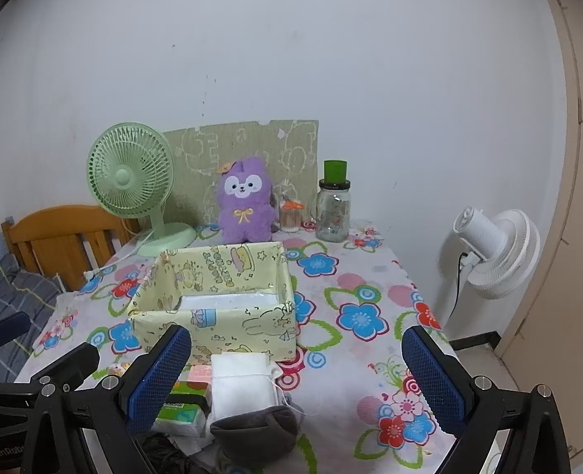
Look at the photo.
Input: what is the distance from camera to the spot at pixel 361,262 minus the distance to the spot at pixel 281,262
Report lengths in cm.
Output: 17.3 centimeters
Input: How far away from the viewer does the spot at pixel 338,135 sit? Report lengths in cm.
Output: 63.0 centimeters
Input: The spot at pixel 163,201 further away than the spot at pixel 498,379?
Output: No
Input: depth check: the spot at pixel 158,368 vs the spot at pixel 365,286, which is farther
Output: The spot at pixel 365,286
Input: Find the real distance, not the image one, between the spot at pixel 338,135 and the spot at pixel 163,201. Report lengths in cm.
Output: 46.4 centimeters
Input: Please give distance of the spot at pixel 158,368 from the spot at pixel 365,286. Report lengths in cm.
Output: 41.0 centimeters
